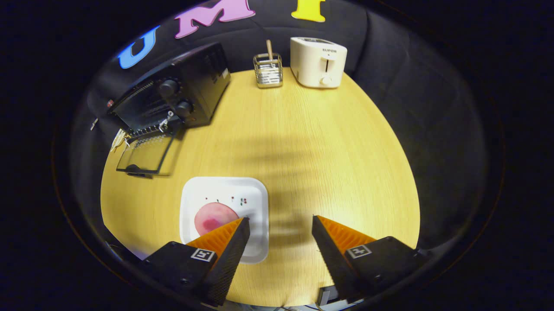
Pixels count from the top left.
Would you say the round pale wooden counter near (329,155) is behind pixel (241,207), depth-wise, from the camera's view? (Y/N)
Y

Would you say pixel (275,114) is behind pixel (180,83), depth-wise, from the camera's view? (Y/N)
Y

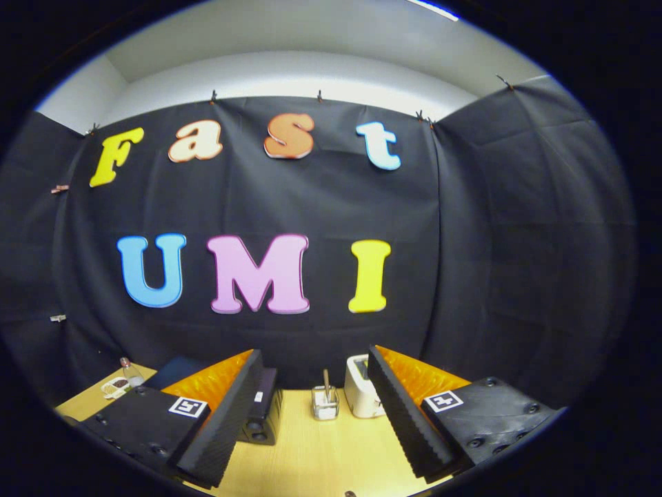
Would you say pixel (369,148) is behind pixel (225,209), depth-wise, from the camera's view? (Y/N)
Y

Would you say pixel (424,137) is behind pixel (199,223), depth-wise, from the camera's view? (Y/N)
Y

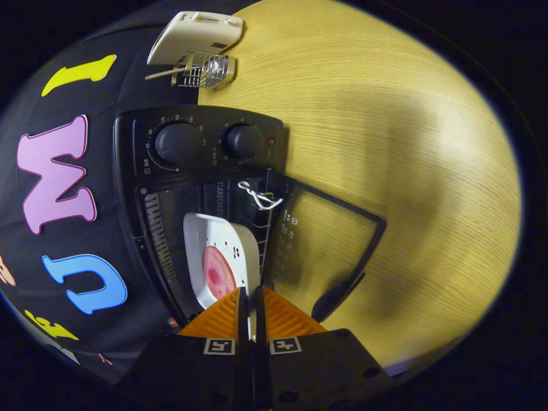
Would you say pixel (359,297) is behind pixel (400,167), depth-wise, from the camera's view? (Y/N)
Y

Would you say pixel (258,103) is behind pixel (131,163), depth-wise, from the camera's view? (Y/N)
Y

